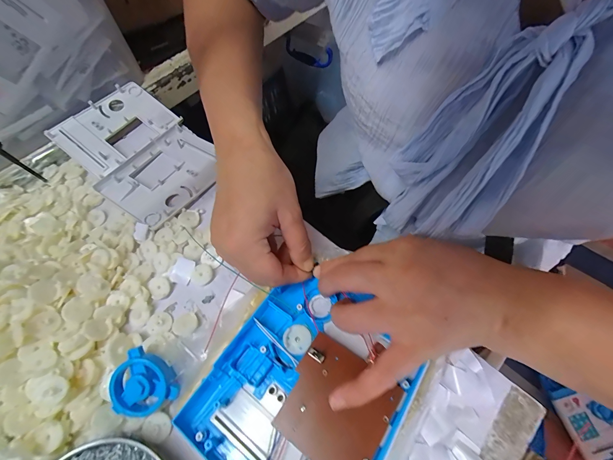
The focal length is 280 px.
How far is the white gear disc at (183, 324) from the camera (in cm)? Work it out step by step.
Endpoints: (172, 325), (198, 324)
True size ≈ 2.6 cm
Size in pixels = √((198 − 172)² + (325 − 324)²) = 26 px
Distance = focal length × true size / size in pixels = 280 × 2.6 / 26 = 28.0 cm
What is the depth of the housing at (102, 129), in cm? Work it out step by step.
Endpoints: (71, 157), (152, 96)
True size ≈ 14.8 cm
Size in pixels = √((152 − 71)² + (157 − 96)²) = 101 px
Distance = focal length × true size / size in pixels = 280 × 14.8 / 101 = 41.0 cm
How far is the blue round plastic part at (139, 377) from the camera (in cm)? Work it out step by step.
Endpoints: (140, 345), (140, 417)
True size ≈ 6.2 cm
Size in pixels = 417 − 345 = 72 px
Distance = focal length × true size / size in pixels = 280 × 6.2 / 72 = 24.1 cm
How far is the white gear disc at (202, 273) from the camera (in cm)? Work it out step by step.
Endpoints: (191, 275), (213, 275)
True size ≈ 2.4 cm
Size in pixels = 213 − 191 = 22 px
Distance = focal length × true size / size in pixels = 280 × 2.4 / 22 = 30.5 cm
